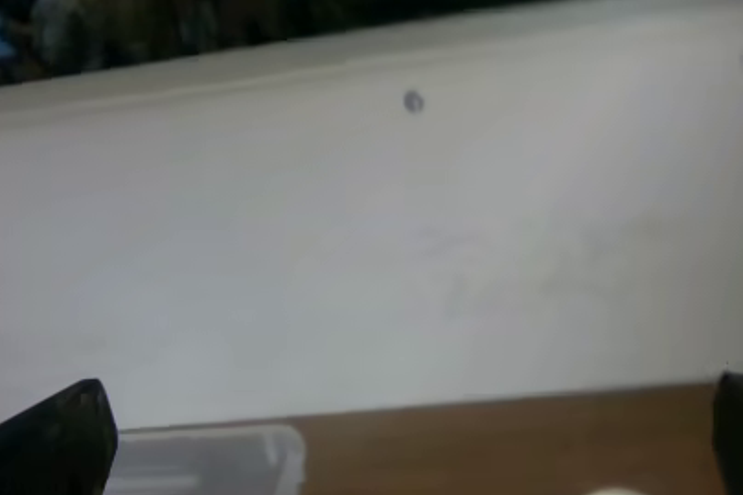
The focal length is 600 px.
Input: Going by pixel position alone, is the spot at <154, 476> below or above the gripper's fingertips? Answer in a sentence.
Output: In the image, the spot at <154, 476> is below the gripper's fingertips.
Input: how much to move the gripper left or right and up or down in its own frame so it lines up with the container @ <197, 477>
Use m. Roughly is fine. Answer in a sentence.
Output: The alignment correction needed for the container @ <197, 477> in the end effector's frame is 0.16 metres left and 0.32 metres down.
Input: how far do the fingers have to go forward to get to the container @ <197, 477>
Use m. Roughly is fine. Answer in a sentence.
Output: Measured along the approach axis, the fingertips are short of the container @ <197, 477> by 0.26 metres.
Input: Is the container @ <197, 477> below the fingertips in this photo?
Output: Yes.
